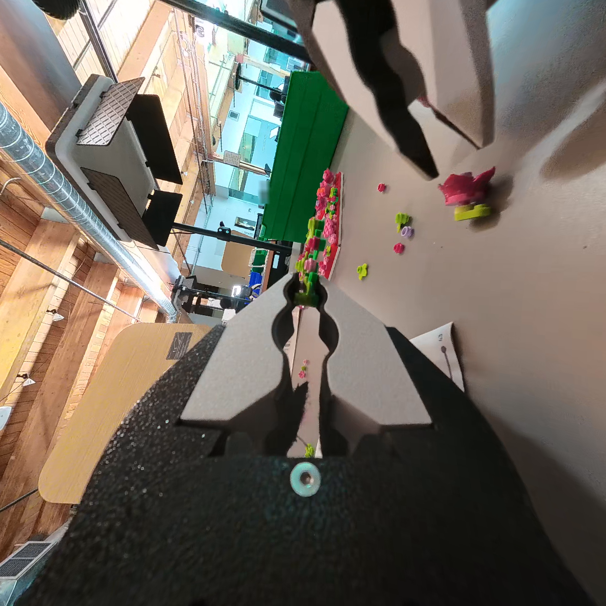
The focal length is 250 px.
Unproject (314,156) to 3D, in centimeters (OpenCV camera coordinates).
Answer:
(2.1, -26.6, 46.0)

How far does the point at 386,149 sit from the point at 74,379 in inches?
200.63

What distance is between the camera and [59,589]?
4.0 cm

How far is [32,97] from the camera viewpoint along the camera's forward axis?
2.017 meters

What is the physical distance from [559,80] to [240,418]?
0.166m

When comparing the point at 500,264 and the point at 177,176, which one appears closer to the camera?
the point at 500,264

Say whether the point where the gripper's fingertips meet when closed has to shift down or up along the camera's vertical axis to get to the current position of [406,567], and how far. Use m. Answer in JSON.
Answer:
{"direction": "down", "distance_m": 0.056}

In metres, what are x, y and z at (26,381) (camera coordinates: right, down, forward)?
(-3.401, 0.969, 3.129)

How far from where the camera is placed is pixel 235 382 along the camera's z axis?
0.074m

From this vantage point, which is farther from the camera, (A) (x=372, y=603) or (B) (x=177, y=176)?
(B) (x=177, y=176)

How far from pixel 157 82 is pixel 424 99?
6.909 meters

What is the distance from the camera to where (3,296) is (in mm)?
2757

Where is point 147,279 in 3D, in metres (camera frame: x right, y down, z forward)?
(-2.790, -0.428, 4.564)

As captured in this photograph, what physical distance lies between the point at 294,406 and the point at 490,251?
12.16 inches

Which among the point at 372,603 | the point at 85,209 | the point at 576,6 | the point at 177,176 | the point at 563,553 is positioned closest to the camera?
the point at 372,603

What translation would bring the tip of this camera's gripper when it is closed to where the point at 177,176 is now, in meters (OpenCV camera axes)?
(-0.342, -0.329, 0.542)

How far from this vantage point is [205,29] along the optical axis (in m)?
4.563

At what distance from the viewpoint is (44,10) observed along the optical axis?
40.91 inches

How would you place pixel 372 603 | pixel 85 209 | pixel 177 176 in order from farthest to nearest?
pixel 85 209 → pixel 177 176 → pixel 372 603

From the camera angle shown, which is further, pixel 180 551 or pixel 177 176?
pixel 177 176

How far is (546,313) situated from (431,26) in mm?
105

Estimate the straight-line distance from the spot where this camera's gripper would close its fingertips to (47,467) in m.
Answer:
0.594

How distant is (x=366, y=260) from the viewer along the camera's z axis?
0.774ft

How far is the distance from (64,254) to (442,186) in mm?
4153

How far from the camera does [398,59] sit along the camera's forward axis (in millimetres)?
129

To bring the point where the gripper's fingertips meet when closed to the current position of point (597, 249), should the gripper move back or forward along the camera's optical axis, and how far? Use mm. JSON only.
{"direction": "back", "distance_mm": 75}

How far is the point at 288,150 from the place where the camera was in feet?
1.468
